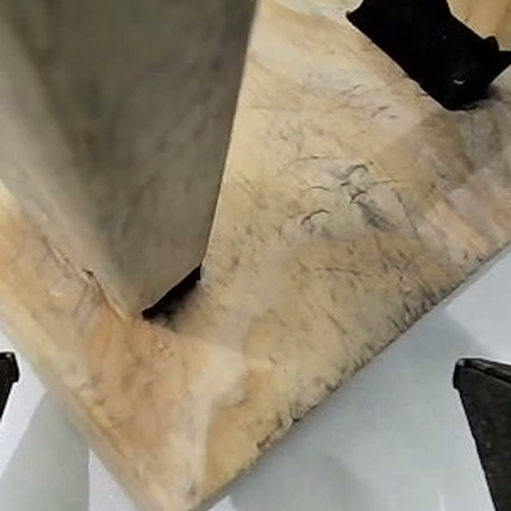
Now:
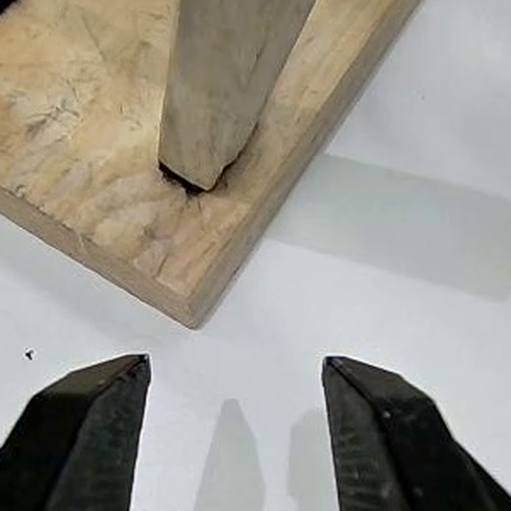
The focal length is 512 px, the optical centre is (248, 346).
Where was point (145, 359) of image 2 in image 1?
on the gripper
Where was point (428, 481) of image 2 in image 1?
on the gripper
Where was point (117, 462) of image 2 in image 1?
on the gripper
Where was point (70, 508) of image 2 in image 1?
on the gripper
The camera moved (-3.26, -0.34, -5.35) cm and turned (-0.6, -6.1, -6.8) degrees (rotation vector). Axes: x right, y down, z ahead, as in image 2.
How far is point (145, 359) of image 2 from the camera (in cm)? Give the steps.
In image 1: it moves with the camera, so can't triangulate
Depth ≈ 9.9 cm
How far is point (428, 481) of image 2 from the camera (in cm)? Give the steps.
In image 1: it moves with the camera, so can't triangulate
Depth ≈ 6.2 cm
